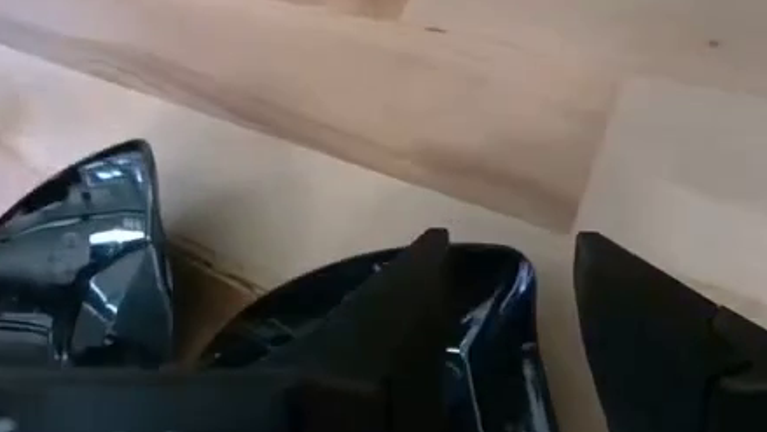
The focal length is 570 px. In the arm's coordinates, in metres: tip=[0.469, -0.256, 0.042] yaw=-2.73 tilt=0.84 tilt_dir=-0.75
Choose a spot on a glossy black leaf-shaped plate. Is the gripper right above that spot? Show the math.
Glossy black leaf-shaped plate: pixel (56, 294)
Where the gripper would land: (558, 284)
Gap right in the picture ≈ -0.127 m
Gap up in the picture ≈ 0.001 m
Picture right, in the arm's axes = (cos(yaw), sin(yaw)) = (cos(-2.73), sin(-2.73)) = (-0.916, -0.400)
Picture up, in the arm's axes = (-sin(yaw), cos(yaw)) = (0.400, -0.916)
Move = gap right × picture right + gap up × picture up = -0.127 × (-0.916, -0.400) + 0.001 × (0.400, -0.916) = (0.117, 0.050) m
Goal = tip + move = (0.469, -0.256) + (0.117, 0.050) = (0.586, -0.206) m
Distance to move = √(0.117² + 0.050²) = 0.127 m
Lined up (within 0.02 m)? 0.127 ≥ 0.02, so no
